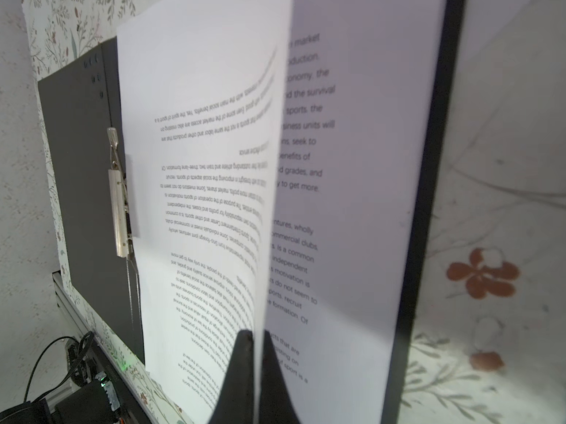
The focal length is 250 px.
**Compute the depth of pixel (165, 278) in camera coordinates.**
19.9 centimetres

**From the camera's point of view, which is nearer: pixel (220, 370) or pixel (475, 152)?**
pixel (475, 152)

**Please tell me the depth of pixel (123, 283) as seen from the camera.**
25.4 centimetres

